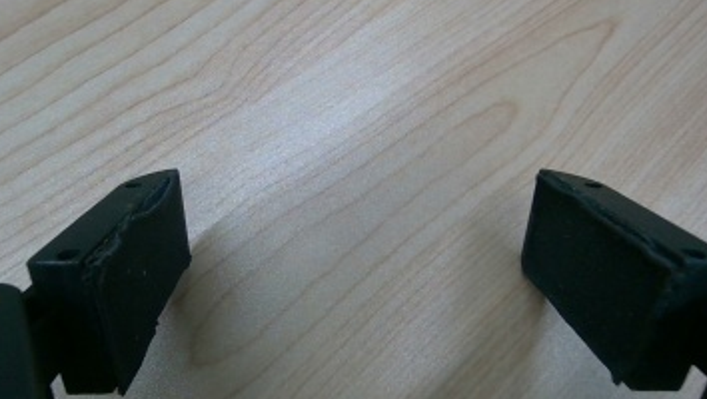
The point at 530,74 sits 5 in from the camera.
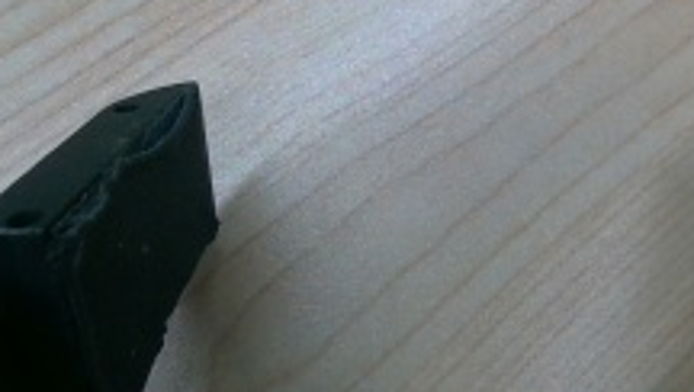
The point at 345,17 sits 5 in from the camera.
